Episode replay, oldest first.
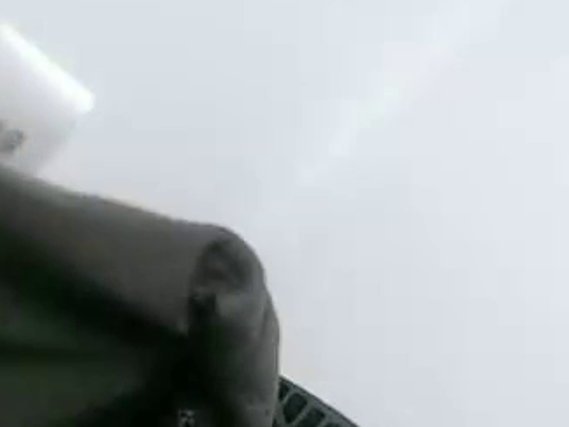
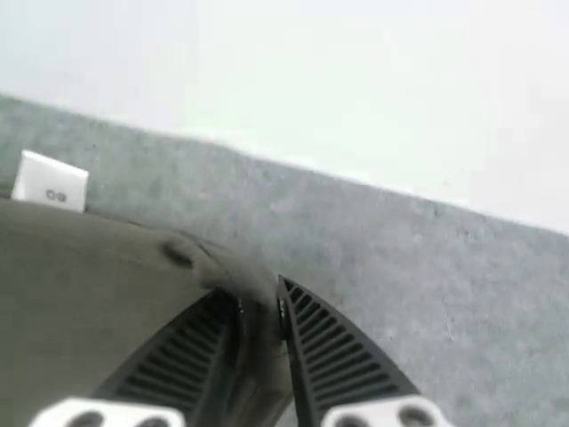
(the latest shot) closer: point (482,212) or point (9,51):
point (9,51)
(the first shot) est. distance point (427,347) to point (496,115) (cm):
19
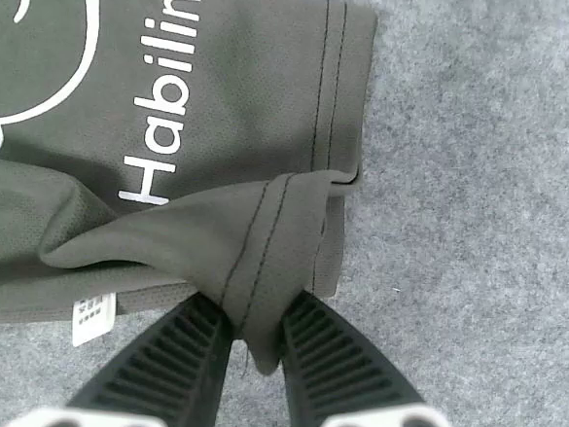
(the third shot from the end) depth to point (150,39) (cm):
60
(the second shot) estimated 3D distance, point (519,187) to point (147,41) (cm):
34
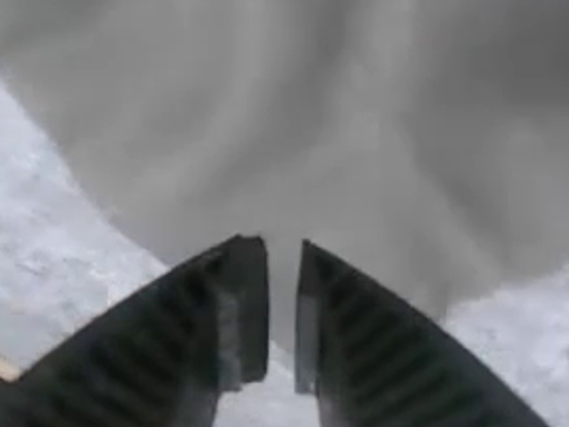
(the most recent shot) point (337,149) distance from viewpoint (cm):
19
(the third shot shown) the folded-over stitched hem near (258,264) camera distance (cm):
12
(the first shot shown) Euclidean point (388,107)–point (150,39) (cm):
21
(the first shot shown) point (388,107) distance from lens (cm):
67
